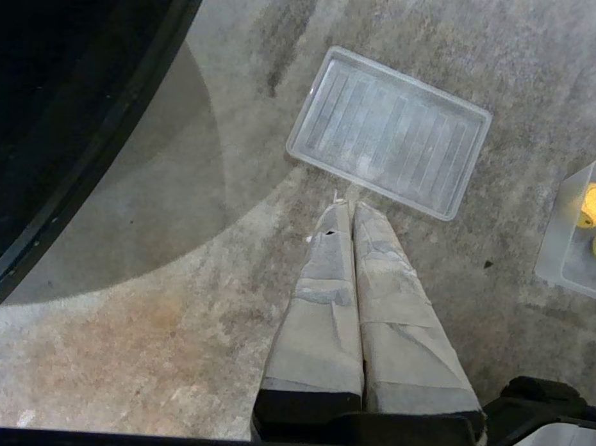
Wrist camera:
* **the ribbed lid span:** 279 millimeters
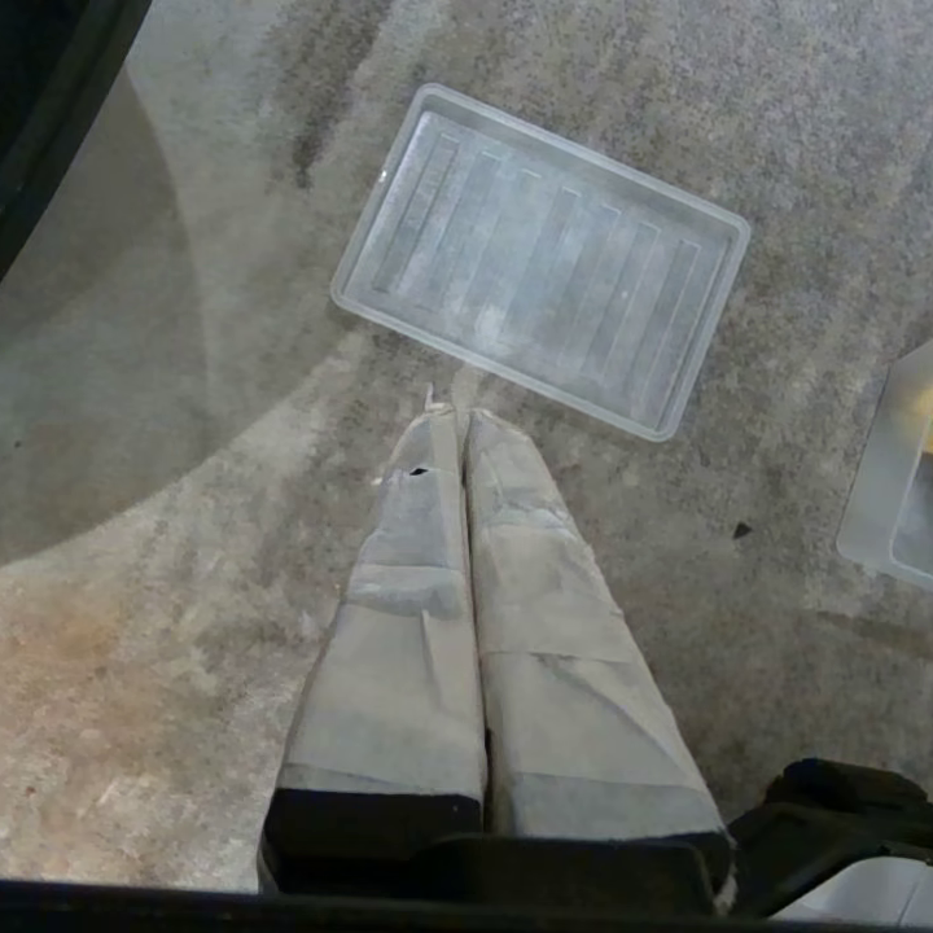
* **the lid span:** 277 millimeters
